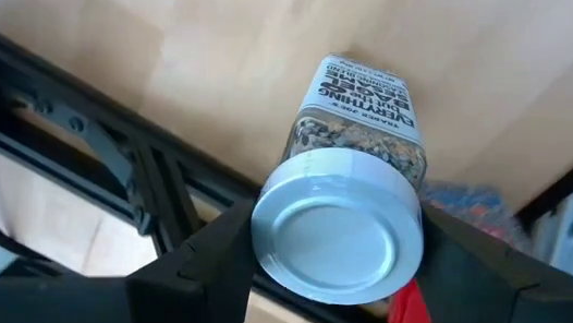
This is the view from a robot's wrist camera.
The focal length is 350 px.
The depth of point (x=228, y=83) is 20.2 cm.
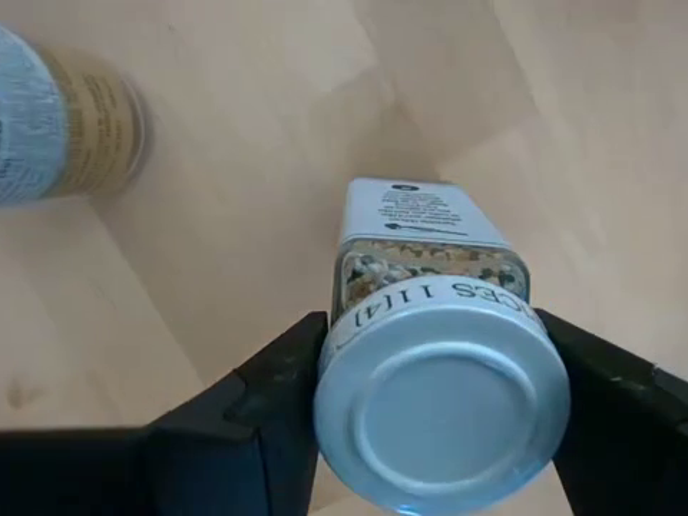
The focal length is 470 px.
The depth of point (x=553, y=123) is 18.3 cm.
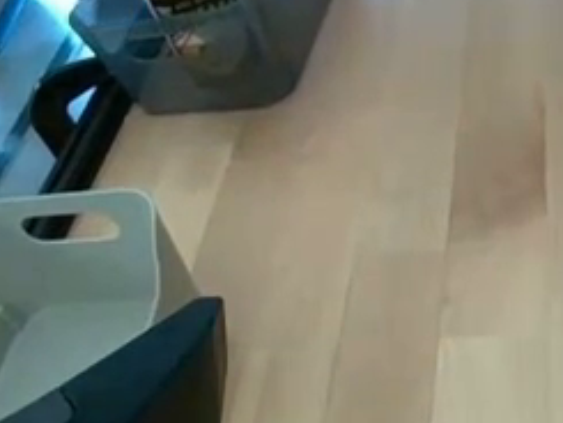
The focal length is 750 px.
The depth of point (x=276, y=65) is 46.7 cm.
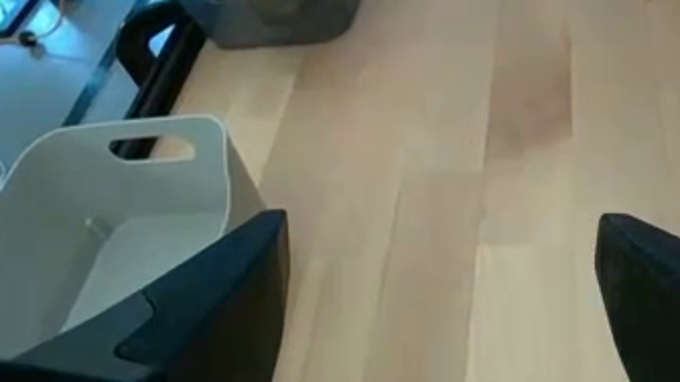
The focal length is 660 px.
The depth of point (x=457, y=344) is 30.9 cm.
